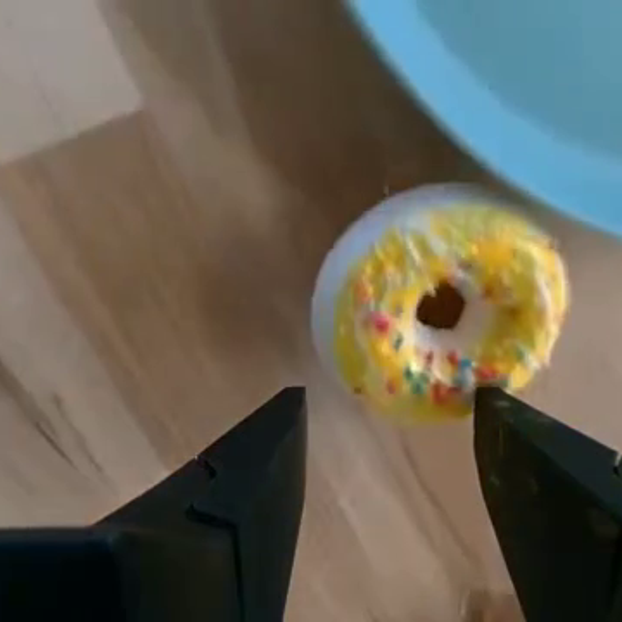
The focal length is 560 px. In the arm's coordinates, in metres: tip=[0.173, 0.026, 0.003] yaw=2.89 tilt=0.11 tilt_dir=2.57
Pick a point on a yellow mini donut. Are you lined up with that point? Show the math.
Yellow mini donut: pixel (443, 315)
Spot straight below the gripper: (396, 408)
Error right in the picture ≈ 0.010 m
Error up in the picture ≈ 0.017 m
Picture right, in the arm's axes = (cos(yaw), sin(yaw)) = (cos(2.89), sin(2.89)) = (-0.969, 0.249)
Picture up, in the arm's axes = (-sin(yaw), cos(yaw)) = (-0.249, -0.969)
Move = error right × picture right + error up × picture up = 0.010 × (-0.969, 0.249) + 0.017 × (-0.249, -0.969) = (-0.014, -0.014) m
Target = tip + move = (0.173, 0.026) + (-0.014, -0.014) = (0.159, 0.012) m
Distance to move = √((-0.014)² + (-0.014)²) = 0.01980 m
Lined up (within 0.02 m)? 0.01980 < 0.02, so yes
